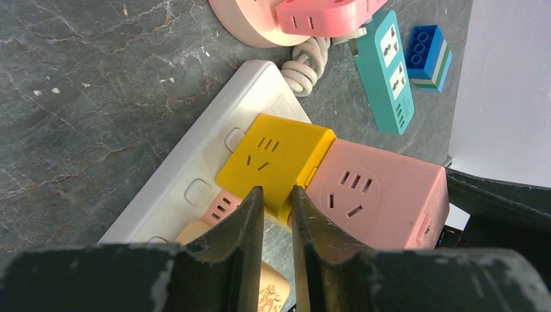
### If you extend the line from the yellow cube at (276, 158) through the pink plug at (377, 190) beyond the pink plug, does it keep heading right or left horizontally?
right

### If the gripper and the pink plug were listed in the camera's left-to-right order, would the pink plug come last?
yes

